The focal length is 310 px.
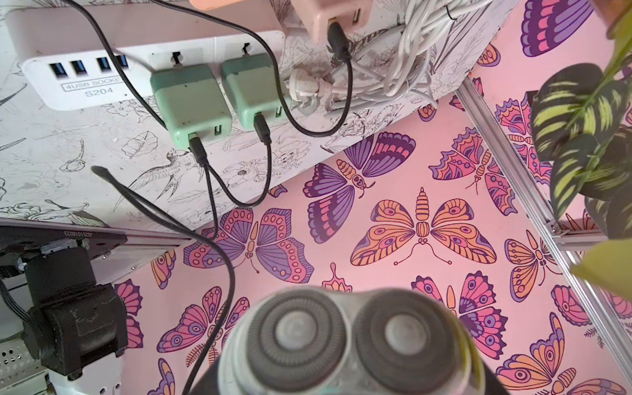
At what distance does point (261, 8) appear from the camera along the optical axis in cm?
23.3

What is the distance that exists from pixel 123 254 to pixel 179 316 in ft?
0.634

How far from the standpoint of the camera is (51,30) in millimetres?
184

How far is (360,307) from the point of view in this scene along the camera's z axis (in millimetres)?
70

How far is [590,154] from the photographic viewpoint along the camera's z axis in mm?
180

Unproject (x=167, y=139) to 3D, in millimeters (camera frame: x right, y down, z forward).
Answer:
(-162, -62, 360)

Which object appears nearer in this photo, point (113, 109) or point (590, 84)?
point (590, 84)

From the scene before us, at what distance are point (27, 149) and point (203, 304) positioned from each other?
0.521m

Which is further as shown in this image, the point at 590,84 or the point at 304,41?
the point at 304,41

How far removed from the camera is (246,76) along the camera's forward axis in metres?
0.235

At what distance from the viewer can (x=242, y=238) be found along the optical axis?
74.9 centimetres

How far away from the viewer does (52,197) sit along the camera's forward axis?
0.365 metres

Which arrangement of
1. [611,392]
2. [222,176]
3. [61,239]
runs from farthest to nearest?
[611,392], [222,176], [61,239]

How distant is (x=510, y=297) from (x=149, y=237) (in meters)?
0.752

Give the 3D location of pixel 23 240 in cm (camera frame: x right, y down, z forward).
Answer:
(-33.0, 4.4, 39.7)

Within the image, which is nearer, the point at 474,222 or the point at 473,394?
the point at 473,394

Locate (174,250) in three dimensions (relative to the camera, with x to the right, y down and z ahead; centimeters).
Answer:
(-31.9, 11.1, 76.2)

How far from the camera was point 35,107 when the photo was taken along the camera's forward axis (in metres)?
0.249

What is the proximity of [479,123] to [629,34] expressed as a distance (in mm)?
627

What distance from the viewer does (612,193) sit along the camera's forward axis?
184 millimetres

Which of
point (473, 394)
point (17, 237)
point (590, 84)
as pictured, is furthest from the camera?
point (17, 237)

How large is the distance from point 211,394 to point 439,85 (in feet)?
2.201

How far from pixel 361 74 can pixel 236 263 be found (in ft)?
1.671
